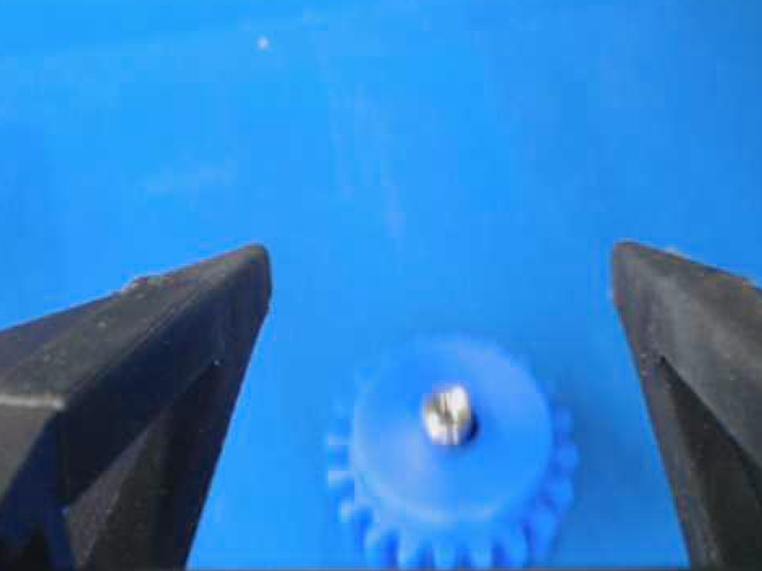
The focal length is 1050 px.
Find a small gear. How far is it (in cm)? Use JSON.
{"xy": [452, 455], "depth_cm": 24.7}
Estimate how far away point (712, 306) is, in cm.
11.9
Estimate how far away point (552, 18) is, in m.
0.38
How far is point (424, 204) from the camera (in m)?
0.34
